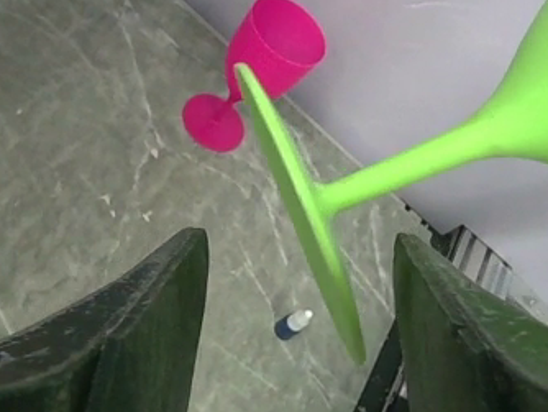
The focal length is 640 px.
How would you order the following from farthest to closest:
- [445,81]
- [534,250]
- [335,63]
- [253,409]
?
[534,250] → [335,63] → [445,81] → [253,409]

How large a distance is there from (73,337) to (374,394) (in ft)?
2.025

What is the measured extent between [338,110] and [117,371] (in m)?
0.759

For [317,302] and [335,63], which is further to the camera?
[335,63]

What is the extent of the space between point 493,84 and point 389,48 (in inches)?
4.91

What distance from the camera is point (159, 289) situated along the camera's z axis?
0.368 ft

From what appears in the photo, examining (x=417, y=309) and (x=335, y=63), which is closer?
(x=417, y=309)

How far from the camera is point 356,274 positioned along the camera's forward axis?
72.7 cm

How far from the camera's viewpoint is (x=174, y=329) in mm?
124

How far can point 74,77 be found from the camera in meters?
0.653

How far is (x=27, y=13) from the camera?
65.9cm

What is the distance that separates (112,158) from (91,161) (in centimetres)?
2.1

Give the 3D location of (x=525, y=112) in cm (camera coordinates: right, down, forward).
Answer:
(6.2, -2.3, 15.3)

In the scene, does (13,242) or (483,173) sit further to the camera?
(483,173)

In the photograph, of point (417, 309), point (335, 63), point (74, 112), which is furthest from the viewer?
point (335, 63)

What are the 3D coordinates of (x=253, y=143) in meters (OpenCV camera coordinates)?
(-0.023, -0.072, 0.734)

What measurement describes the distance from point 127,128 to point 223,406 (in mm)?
286

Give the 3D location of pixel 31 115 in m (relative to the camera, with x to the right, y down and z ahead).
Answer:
(-0.227, -0.085, 0.610)

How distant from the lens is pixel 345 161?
2.631 ft

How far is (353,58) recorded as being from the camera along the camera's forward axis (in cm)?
76.4

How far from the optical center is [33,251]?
556 mm

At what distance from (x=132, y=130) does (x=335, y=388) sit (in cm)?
33.0

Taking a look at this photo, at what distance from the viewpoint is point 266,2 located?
1.997ft
